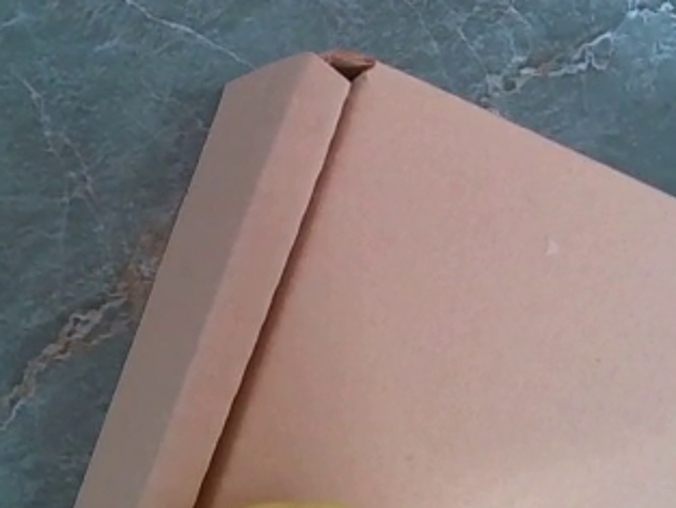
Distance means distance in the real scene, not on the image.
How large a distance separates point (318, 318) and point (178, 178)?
0.148 ft

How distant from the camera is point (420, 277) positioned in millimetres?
95

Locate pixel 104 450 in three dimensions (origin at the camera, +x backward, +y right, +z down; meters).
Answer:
(-0.117, -0.033, 0.027)

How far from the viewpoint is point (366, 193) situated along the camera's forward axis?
0.092 metres

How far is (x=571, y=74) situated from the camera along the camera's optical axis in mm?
152

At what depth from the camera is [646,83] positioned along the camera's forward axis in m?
0.158

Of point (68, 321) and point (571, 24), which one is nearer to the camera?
point (68, 321)

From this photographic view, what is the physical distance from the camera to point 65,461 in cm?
12.5

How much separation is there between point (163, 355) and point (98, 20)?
0.167 ft

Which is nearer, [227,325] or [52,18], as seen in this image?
[227,325]

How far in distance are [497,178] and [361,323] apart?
22 millimetres

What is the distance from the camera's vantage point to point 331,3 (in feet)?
0.437

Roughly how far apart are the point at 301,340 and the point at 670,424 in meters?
0.052

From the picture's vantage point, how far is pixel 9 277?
11.9 cm

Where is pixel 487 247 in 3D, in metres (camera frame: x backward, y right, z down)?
(-0.098, 0.017, -0.001)

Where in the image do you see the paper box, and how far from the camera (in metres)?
(573, 405), 0.105 metres

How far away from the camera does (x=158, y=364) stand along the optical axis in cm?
10.4

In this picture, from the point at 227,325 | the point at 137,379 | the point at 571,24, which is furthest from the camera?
the point at 571,24
